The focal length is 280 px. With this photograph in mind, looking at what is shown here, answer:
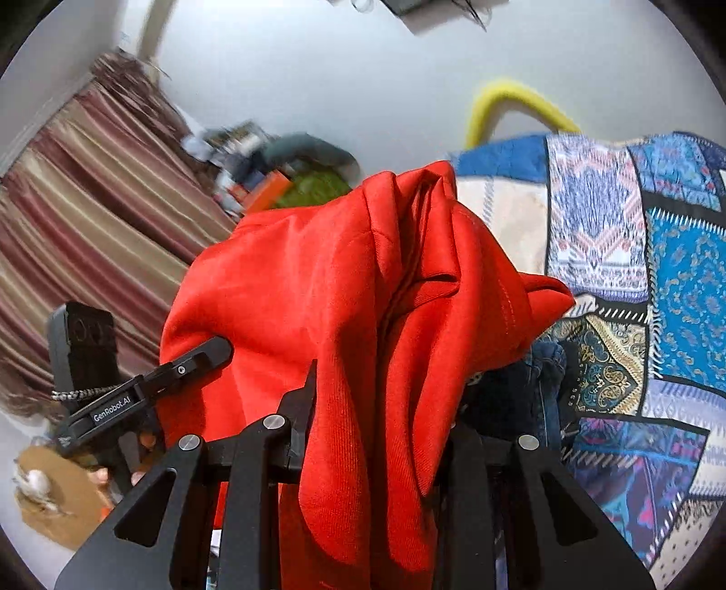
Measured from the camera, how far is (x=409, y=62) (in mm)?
780

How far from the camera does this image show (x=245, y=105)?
1.201m

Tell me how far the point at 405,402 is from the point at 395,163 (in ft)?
4.651

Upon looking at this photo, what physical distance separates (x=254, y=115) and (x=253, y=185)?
52.1 centimetres

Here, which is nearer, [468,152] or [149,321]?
[468,152]

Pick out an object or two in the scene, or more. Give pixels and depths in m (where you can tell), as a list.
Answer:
- yellow hose (498, 96): 0.745 m
- blue patchwork bedspread (635, 272)

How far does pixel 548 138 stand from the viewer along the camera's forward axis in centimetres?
33.4

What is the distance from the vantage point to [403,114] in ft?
3.331

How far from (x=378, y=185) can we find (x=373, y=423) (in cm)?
8.3

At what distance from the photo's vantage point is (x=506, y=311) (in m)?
0.096

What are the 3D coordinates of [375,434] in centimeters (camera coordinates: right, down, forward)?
(0.6, 3.9, 7.5)

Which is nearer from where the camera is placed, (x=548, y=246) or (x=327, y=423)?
(x=327, y=423)

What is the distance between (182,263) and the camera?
1374 millimetres

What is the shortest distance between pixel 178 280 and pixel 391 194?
63.54 inches

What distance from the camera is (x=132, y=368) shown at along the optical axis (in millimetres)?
1178

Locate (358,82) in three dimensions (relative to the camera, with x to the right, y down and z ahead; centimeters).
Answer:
(1.8, -94.4, 93.7)

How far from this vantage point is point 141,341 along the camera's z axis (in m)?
1.219

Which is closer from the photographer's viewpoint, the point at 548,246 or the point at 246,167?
the point at 548,246
